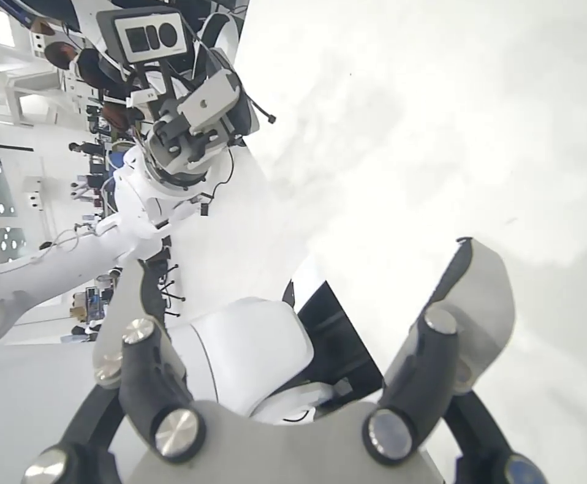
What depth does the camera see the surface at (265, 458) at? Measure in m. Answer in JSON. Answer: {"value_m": 0.055}
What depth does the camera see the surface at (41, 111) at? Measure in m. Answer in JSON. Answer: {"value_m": 4.254}
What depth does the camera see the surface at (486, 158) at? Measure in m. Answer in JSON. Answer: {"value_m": 0.200}
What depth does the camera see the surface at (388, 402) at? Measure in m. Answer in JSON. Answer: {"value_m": 0.065}
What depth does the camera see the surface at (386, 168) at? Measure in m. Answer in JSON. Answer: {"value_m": 0.269}
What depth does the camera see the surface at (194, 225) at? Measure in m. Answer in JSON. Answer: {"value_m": 3.257}
